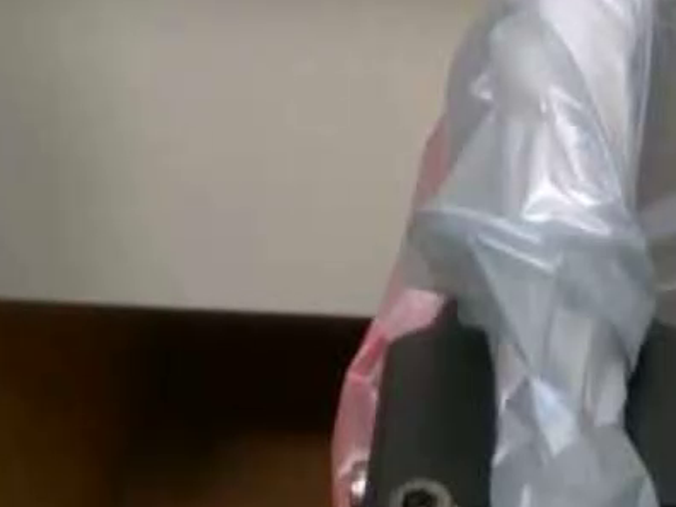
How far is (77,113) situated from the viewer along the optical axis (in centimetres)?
32.6

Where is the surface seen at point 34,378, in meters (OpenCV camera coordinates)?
(-0.155, 0.049, 0.457)

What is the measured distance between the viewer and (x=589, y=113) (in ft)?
0.342

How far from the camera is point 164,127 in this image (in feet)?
1.064

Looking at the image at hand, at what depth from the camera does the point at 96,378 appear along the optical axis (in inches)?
21.35

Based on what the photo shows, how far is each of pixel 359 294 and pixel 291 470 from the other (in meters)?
0.279

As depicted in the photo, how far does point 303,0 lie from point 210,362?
423 millimetres

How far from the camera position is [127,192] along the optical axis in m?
0.338

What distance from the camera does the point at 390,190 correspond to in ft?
1.071

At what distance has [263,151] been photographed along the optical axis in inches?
12.82

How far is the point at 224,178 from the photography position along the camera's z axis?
1.087 ft

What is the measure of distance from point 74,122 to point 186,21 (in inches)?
2.15

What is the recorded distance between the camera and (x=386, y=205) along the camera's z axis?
33.0 cm

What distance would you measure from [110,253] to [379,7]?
134mm

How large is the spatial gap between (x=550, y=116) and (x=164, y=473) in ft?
1.763

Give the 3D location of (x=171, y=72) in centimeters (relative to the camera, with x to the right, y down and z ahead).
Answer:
(-5.9, -4.9, 31.6)

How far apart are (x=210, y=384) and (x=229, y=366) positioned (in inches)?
0.90

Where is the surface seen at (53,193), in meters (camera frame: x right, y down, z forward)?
(-0.108, -0.017, 0.341)
